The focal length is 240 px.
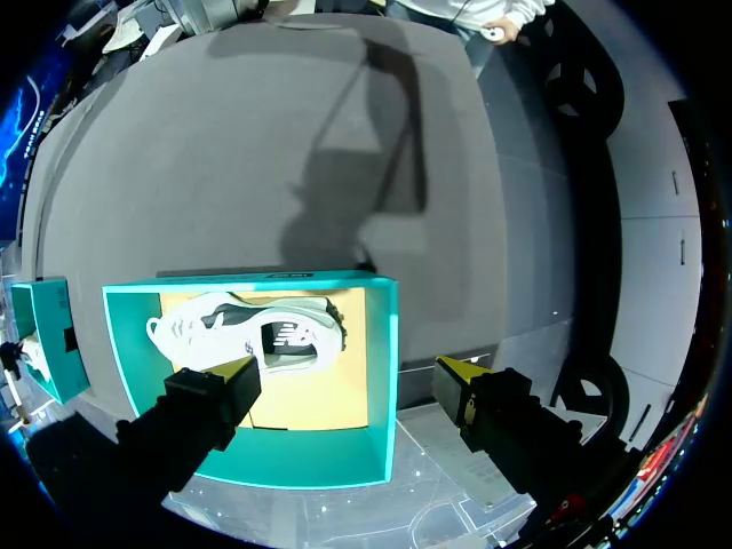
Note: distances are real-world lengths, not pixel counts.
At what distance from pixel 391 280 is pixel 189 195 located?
354 mm

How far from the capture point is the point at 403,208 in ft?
1.219

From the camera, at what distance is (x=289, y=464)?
0.902ft

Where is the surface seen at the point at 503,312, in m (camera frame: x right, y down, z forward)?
(0.291, 0.078, 0.418)

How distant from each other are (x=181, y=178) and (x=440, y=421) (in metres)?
0.595

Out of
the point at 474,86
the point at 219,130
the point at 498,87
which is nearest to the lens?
the point at 219,130

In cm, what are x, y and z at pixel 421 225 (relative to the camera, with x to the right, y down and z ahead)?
(10.2, -7.7, 37.8)

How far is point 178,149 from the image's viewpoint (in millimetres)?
305

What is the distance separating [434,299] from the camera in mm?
389

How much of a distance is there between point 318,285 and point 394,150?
0.904 ft

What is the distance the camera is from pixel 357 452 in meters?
0.312

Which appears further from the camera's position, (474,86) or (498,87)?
(498,87)

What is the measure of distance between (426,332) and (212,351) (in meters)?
0.328

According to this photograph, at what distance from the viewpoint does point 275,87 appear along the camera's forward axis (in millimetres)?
322

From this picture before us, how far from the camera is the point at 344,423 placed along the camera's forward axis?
0.372 metres

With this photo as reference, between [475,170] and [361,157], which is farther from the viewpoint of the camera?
[475,170]

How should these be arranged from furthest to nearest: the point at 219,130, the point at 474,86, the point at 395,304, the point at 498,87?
the point at 498,87 → the point at 474,86 → the point at 219,130 → the point at 395,304

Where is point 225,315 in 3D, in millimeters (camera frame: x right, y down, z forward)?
(-166, 52, 268)

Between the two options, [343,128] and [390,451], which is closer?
[390,451]

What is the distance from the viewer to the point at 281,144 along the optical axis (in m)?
0.336

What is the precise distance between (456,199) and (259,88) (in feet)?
1.361

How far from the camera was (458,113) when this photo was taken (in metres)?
0.375

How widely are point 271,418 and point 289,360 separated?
169 millimetres
